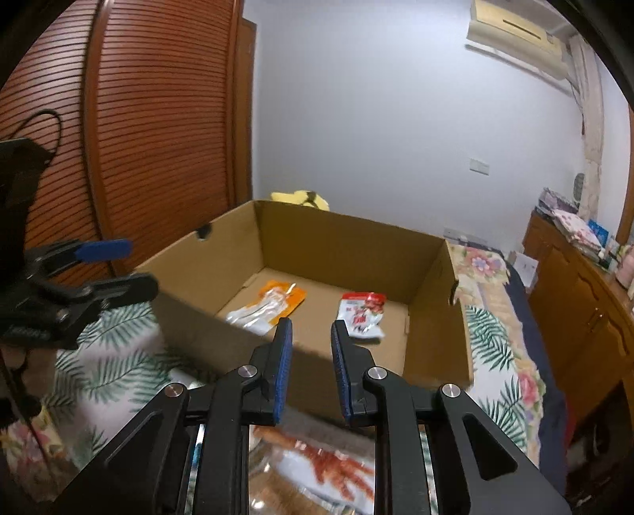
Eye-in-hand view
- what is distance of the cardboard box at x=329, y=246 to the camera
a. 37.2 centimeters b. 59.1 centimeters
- a
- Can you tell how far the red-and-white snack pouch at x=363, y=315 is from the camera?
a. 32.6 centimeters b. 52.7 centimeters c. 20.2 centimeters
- a
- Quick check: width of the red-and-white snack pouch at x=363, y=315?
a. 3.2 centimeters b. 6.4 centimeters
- b
